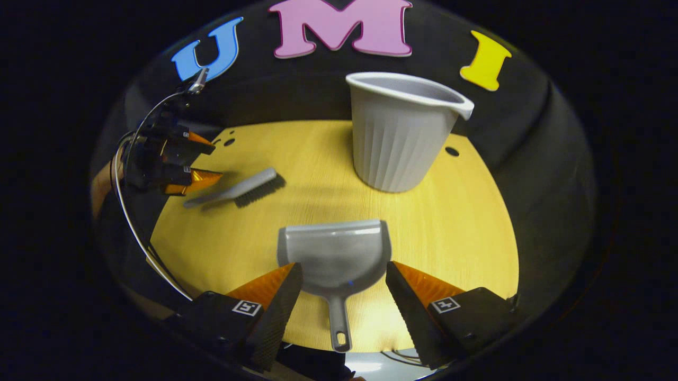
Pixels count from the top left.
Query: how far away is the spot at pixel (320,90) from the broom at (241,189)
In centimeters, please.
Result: About 37.9 centimeters.
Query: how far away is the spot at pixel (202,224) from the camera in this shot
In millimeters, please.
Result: About 321 millimeters.
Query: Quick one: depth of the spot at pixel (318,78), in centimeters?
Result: About 36.2 centimeters.
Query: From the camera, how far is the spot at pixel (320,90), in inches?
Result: About 16.0 inches.
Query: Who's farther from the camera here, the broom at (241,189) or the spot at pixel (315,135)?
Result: The spot at pixel (315,135).
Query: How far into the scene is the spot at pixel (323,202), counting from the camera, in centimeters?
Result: About 35.2 centimeters.
